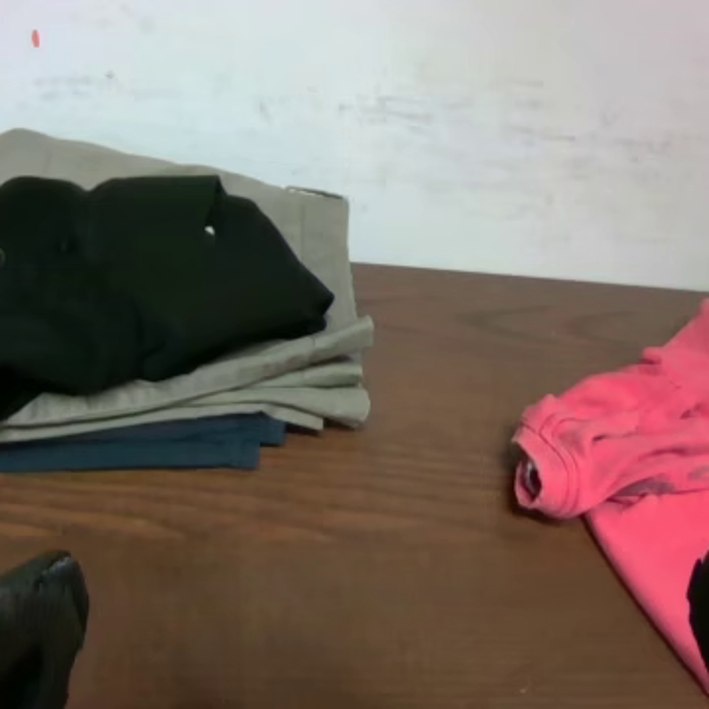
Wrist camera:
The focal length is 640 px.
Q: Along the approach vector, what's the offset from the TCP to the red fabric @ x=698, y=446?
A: 26.8cm
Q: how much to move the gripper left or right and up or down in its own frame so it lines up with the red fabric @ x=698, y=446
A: Right 19.6cm, then down 15.8cm
